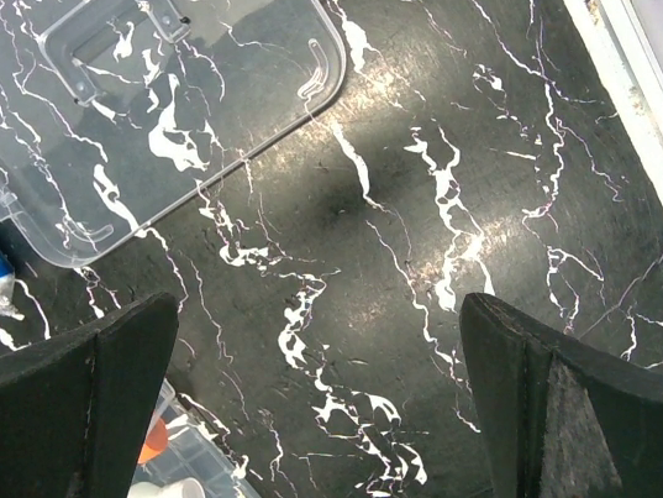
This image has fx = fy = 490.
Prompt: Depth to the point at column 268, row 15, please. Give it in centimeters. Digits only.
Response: 27.8

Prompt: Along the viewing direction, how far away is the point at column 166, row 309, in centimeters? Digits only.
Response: 14.0

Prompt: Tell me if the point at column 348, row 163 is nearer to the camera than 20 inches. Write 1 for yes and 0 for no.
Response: 1

